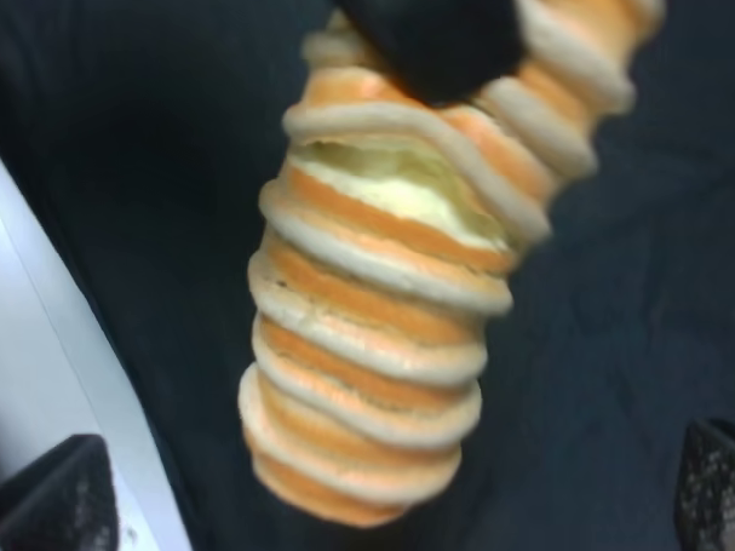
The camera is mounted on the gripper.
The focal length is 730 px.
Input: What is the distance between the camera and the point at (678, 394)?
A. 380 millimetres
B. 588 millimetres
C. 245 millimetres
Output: A. 380 millimetres
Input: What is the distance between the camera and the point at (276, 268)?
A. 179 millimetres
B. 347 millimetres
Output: A. 179 millimetres
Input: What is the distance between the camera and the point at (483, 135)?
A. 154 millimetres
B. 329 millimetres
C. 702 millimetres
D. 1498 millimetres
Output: A. 154 millimetres
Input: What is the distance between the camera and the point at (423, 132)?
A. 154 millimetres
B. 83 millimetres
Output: A. 154 millimetres
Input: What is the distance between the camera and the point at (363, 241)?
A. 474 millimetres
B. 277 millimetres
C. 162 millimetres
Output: C. 162 millimetres
